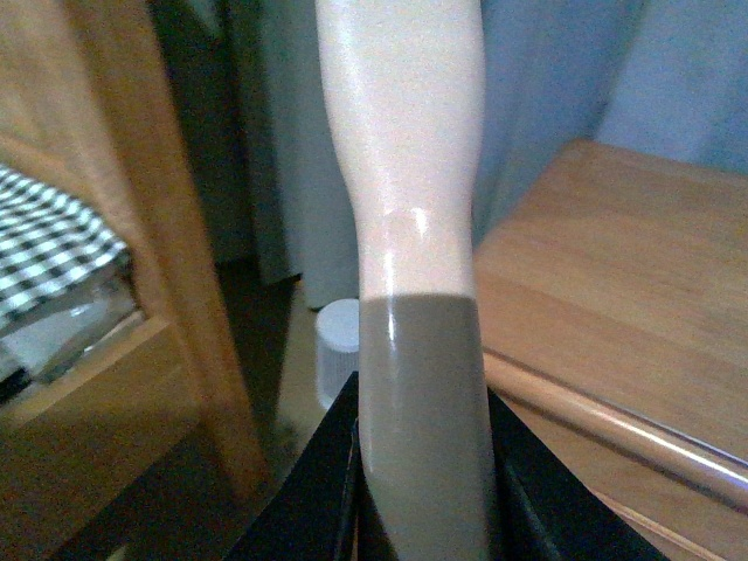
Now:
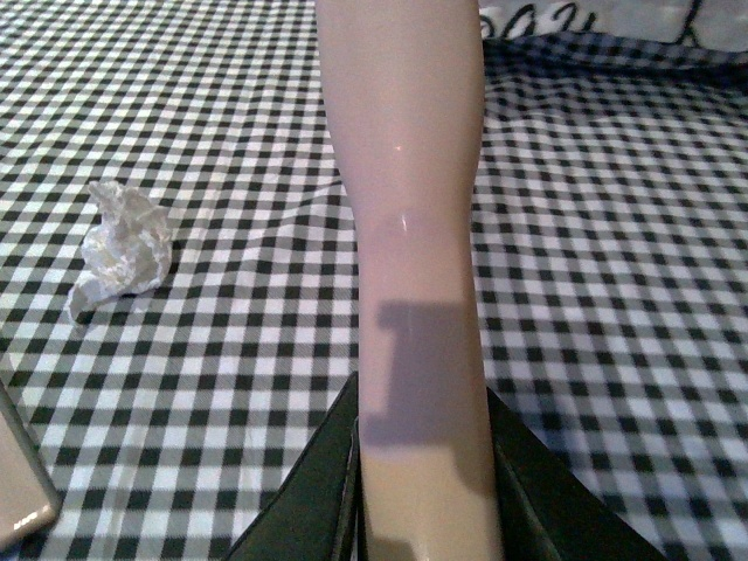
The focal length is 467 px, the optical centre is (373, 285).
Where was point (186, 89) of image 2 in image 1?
out of view
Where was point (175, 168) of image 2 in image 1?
out of view
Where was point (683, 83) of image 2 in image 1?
hidden
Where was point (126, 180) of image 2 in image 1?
out of view
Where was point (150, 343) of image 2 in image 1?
out of view
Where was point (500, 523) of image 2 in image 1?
on the gripper
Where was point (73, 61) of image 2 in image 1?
out of view
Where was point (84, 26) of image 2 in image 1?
out of view
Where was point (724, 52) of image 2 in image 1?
hidden
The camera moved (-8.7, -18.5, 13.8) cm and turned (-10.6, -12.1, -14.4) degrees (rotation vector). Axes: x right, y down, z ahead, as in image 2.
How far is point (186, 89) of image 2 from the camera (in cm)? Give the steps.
In image 1: out of view, so can't triangulate
Depth ≈ 46.0 cm
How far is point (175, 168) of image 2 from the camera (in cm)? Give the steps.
In image 1: out of view, so can't triangulate
Depth ≈ 38.5 cm
